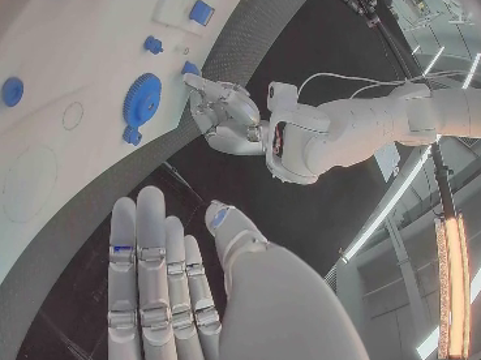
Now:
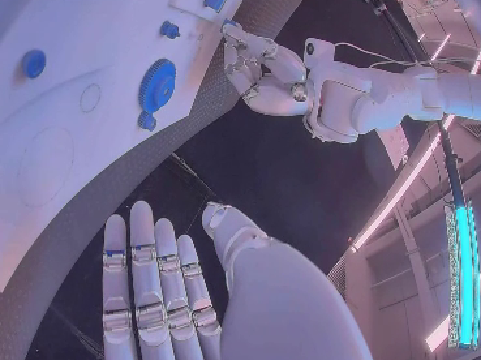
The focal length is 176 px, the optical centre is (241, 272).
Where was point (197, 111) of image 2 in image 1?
[184, 124]
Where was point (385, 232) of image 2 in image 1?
[376, 243]
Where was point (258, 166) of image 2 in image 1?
[249, 177]
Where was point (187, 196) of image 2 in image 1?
[177, 206]
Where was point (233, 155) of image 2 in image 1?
[225, 166]
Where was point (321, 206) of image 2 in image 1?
[311, 218]
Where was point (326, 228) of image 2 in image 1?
[316, 240]
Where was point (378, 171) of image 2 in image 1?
[369, 183]
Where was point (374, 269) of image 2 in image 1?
[365, 279]
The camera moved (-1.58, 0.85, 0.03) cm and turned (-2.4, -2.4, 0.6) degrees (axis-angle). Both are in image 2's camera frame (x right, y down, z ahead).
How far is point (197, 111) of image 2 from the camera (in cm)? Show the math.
Same point in image 1: (184, 124)
Lens distortion: too large to triangulate
Depth: about 35.2 cm
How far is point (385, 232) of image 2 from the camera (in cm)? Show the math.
Same point in image 1: (376, 243)
Lens distortion: too large to triangulate
Depth: about 237.7 cm
